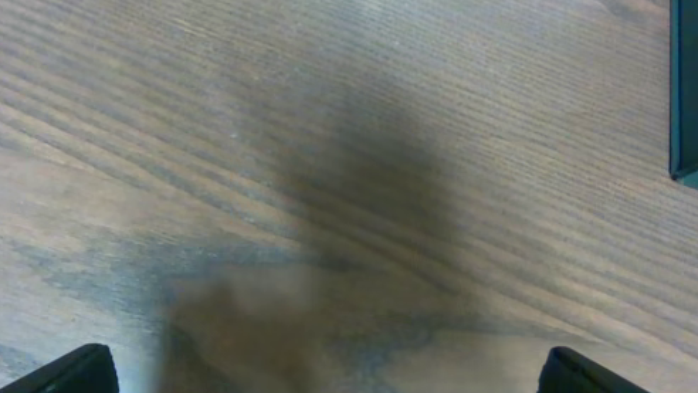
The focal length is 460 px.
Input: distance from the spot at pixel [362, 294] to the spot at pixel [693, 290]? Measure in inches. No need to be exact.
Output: 6 in.
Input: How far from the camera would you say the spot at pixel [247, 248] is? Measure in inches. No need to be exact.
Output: 7 in.
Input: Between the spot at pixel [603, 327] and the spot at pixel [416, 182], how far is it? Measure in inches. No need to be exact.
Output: 4 in.
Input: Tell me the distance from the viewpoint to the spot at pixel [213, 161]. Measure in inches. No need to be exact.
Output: 7 in.
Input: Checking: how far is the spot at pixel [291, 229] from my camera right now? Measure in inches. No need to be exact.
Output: 7 in.
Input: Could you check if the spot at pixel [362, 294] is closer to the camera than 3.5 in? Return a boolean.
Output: False
